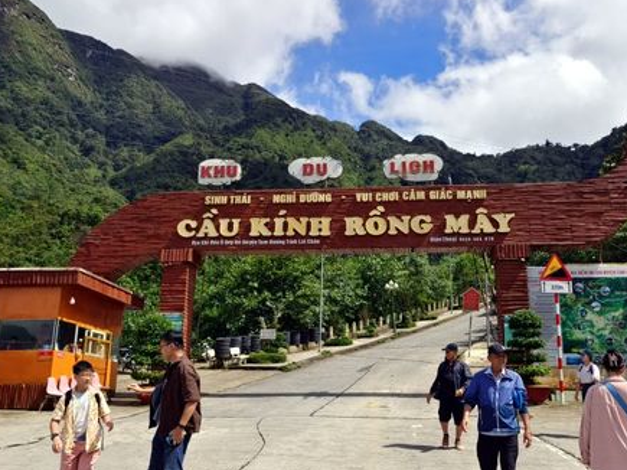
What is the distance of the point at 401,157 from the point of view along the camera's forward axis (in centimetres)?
2051

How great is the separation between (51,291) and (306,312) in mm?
26689

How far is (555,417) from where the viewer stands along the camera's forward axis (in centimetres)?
1310

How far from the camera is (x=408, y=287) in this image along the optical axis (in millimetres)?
58100

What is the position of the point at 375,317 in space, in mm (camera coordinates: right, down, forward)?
(6482, 8660, 59442)

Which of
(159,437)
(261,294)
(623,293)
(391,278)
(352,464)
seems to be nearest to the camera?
(159,437)

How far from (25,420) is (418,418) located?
909cm

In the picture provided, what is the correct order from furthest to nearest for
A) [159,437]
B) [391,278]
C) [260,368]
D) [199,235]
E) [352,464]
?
1. [391,278]
2. [260,368]
3. [199,235]
4. [352,464]
5. [159,437]

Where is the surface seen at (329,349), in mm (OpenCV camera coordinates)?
(1136, 8128, 40419)

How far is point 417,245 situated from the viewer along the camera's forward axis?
62.2 feet

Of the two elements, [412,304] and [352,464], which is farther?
[412,304]

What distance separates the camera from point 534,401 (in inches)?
598

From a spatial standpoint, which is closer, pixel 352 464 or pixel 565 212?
pixel 352 464

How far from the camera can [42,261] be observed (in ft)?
177

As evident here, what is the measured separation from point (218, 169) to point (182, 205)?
2073mm

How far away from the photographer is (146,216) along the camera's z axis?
20.5 meters

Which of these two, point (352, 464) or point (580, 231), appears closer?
point (352, 464)

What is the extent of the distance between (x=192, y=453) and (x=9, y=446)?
11.5 ft

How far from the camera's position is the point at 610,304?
16.9 m

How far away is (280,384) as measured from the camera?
2225 centimetres

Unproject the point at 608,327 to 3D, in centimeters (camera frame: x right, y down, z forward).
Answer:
(890, 279, 1673)

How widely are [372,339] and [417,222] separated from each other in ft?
102

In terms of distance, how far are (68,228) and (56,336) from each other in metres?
54.4
